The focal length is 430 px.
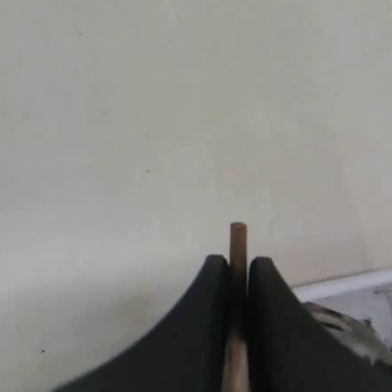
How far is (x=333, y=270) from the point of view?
24.8cm

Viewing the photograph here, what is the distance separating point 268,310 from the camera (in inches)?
3.40

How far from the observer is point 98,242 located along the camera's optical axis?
219 millimetres

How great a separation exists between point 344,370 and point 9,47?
8.72 inches

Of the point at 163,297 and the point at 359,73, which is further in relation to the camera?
the point at 359,73

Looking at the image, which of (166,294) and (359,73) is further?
(359,73)

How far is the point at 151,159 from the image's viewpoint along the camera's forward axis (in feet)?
0.765

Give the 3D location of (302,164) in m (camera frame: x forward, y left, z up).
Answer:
(0.255, -0.063, 0.018)

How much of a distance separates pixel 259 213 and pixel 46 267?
112 mm

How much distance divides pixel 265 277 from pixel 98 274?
0.434 ft

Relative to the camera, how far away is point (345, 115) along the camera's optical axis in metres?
0.270

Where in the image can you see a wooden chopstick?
(236,236)

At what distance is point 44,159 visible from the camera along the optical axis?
0.220 metres

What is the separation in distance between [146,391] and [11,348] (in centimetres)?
16.8

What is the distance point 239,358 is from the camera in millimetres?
104

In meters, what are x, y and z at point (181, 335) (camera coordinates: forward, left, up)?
(0.077, 0.002, -0.024)

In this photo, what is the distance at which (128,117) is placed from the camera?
9.21 inches
